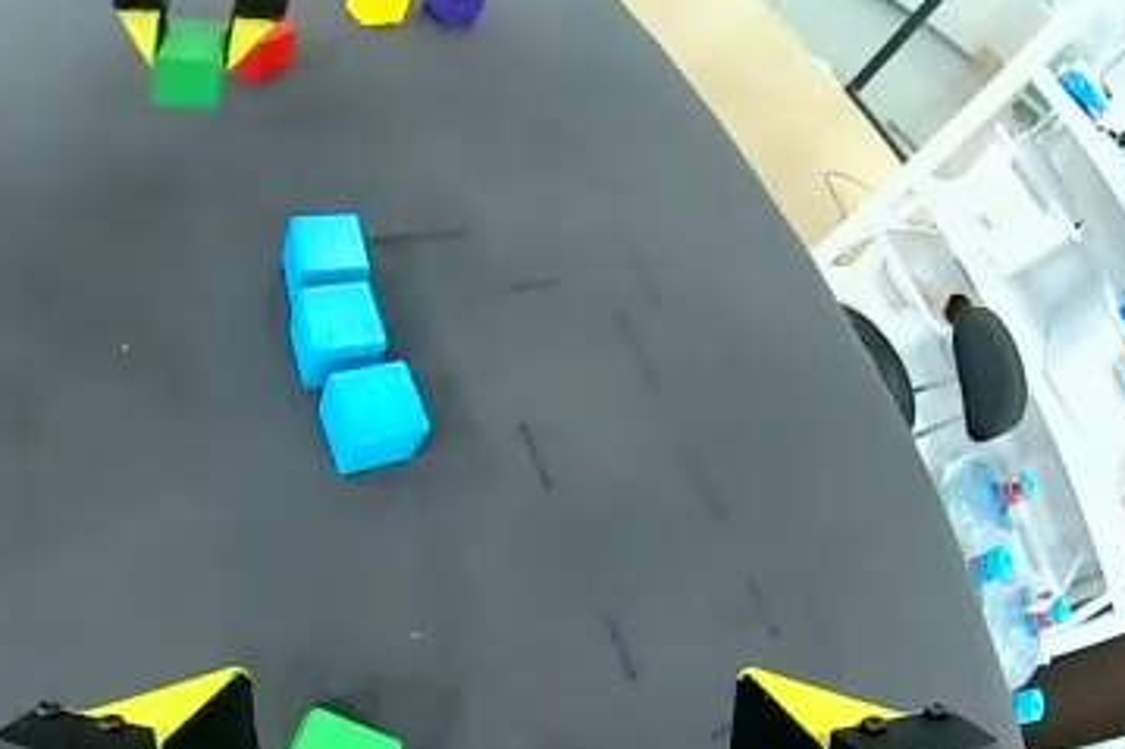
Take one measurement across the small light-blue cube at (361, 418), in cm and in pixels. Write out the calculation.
Real size ≈ 3.7 cm
Opposite edges: (323, 428), (421, 404)
Size in the image = √((421 − 323)² + (428 − 404)²) = 101 px
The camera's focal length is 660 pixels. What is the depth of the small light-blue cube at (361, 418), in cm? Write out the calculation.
Distance = focal length × real size / size in the image = 660 × 3.7 / 101 = 24.2 cm
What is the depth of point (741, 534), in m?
0.315
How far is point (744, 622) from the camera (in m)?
0.295
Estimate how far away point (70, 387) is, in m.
0.217
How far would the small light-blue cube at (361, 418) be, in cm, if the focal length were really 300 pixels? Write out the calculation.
Distance = focal length × real size / size in the image = 300 × 3.7 / 101 = 11.0 cm
